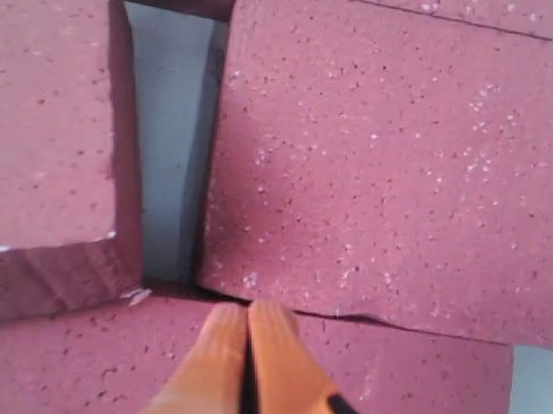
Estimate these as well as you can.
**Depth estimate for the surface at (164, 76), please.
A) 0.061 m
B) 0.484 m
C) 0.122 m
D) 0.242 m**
D) 0.242 m

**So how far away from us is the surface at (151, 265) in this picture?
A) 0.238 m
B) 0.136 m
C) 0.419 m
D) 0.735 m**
A) 0.238 m

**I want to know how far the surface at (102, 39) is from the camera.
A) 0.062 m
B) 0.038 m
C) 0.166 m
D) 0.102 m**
C) 0.166 m

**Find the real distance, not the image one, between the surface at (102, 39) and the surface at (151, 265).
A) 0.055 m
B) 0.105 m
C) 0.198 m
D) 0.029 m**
B) 0.105 m

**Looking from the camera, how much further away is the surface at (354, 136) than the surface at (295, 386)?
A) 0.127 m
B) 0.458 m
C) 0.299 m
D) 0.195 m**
A) 0.127 m

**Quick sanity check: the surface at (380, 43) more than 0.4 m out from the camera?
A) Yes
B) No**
B) No

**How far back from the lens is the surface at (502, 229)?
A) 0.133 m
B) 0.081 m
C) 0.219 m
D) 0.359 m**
C) 0.219 m

